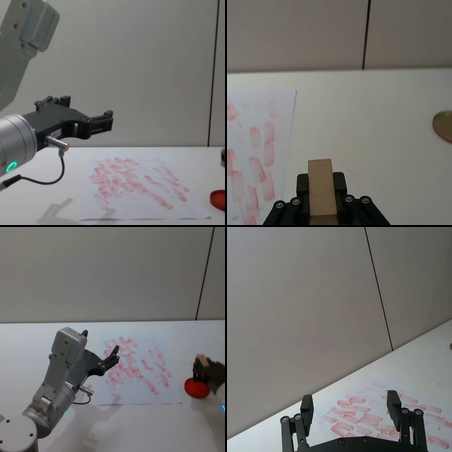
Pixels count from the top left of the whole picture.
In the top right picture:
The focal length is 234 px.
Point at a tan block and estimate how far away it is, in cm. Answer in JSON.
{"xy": [320, 194], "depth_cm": 15.1}
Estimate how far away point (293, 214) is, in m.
0.136
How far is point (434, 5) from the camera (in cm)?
35.3
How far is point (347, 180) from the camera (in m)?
0.283
